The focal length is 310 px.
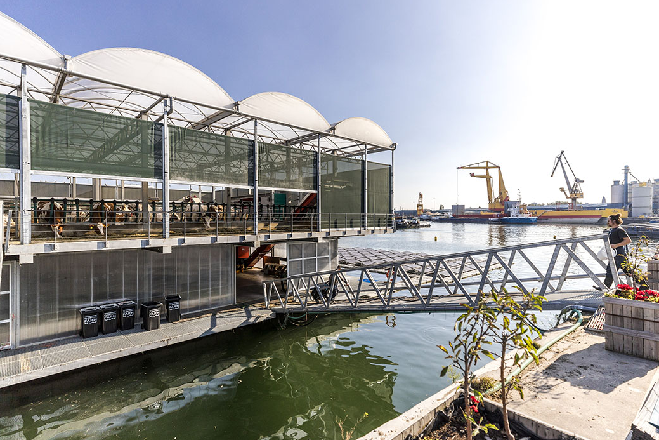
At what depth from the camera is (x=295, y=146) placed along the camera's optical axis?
782 inches

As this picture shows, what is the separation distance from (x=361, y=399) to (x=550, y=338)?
190 inches

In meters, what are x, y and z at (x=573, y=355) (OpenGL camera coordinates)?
(4.66, -2.60, -6.05)

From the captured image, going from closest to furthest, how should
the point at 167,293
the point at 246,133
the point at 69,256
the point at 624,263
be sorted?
the point at 624,263 → the point at 69,256 → the point at 167,293 → the point at 246,133

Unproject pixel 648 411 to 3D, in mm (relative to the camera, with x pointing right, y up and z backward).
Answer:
(3551, -2125, -3530)

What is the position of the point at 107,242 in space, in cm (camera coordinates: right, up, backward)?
(-701, -71, -978)

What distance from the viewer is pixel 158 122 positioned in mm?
11760

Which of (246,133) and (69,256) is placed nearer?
(69,256)

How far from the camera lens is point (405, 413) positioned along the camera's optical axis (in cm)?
445

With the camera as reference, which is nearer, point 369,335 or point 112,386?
point 112,386

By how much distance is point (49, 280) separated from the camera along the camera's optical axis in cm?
998

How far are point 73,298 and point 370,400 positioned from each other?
1014cm

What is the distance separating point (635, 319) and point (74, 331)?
1500cm

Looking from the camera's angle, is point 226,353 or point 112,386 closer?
point 112,386

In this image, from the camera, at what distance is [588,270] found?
750 cm

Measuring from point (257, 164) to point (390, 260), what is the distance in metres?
17.5

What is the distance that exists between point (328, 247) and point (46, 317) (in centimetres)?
1188

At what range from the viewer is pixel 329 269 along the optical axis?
58.4 feet

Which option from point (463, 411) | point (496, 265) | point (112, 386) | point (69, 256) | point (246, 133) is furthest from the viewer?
point (496, 265)

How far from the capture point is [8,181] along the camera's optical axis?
1690cm

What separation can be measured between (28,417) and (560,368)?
37.9 feet

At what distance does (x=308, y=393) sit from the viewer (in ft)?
28.7

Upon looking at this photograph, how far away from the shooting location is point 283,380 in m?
9.41
